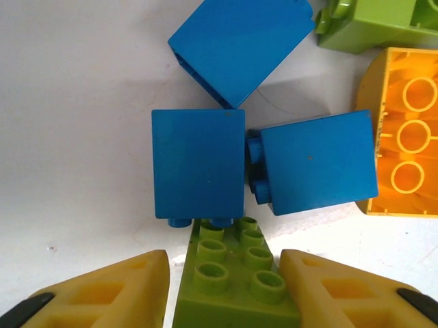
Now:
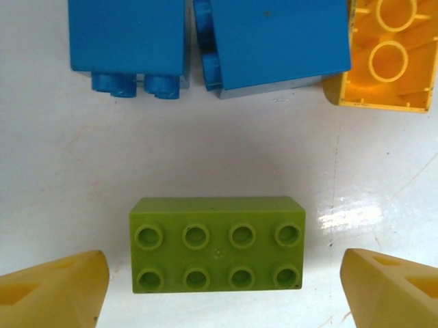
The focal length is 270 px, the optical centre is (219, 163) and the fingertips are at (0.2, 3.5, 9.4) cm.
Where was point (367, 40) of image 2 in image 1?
[389, 151]
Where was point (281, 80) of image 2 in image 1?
[322, 207]
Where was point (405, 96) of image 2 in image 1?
[422, 201]
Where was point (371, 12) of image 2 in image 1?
[392, 137]
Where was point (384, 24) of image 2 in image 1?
[404, 148]
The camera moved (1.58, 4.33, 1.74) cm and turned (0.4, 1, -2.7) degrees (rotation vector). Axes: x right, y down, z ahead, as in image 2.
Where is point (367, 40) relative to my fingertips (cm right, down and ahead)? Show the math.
In image 1: (389, 151)
Lens distortion: small
With the camera's turn undone = (389, 151) rotated by (-0.4, -1, 2.7) degrees = (383, 161)
Disparity in y = 161 - 40 = 121 px
Pixels from centre = 161 - 163 = -2 px
Depth = (focal length × move down - pixels from centre × move ahead) / disparity = (270 × 4.33 - (-2) × 1.74) / 121 = (1169.1 - (-3.48)) / 121 = 1172.58 / 121 = 9.7 cm
Right of the camera = (x - centre x) × depth / focal length = (367 - 219) × 9.7 / 270 = 5.3 cm
Down from the camera = (y - centre y) × depth / focal length = (40 - 163) × 9.7 / 270 = -4.4 cm
Offset = (right, down, depth) - fingertips = (5.3, -4.4, 9.7) - (0.2, 3.5, 9.4) = (5.1, -7.9, 0.3) cm
Between the fingers? no
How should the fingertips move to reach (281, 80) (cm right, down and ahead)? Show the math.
In image 1: (322, 207)
Lens distortion: small
With the camera's turn undone = (322, 207) rotated by (-0.4, -1, 2.7) degrees = (315, 213)
Disparity in y = 213 - 80 = 133 px
Pixels from centre = 213 - 163 = 50 px
Depth = (focal length × move down - pixels from centre × move ahead) / disparity = (270 × 4.33 - 50 × 1.74) / 133 = (1169.1 - 87) / 133 = 1082.1 / 133 = 8.1 cm
Right of the camera = (x - centre x) × depth / focal length = (281 - 219) × 8.1 / 270 = 1.9 cm
Down from the camera = (y - centre y) × depth / focal length = (80 - 163) × 8.1 / 270 = -2.5 cm
Offset = (right, down, depth) - fingertips = (1.9, -2.5, 8.1) - (0.2, 3.5, 9.4) = (1.7, -6.0, -1.3) cm
Between the fingers? no
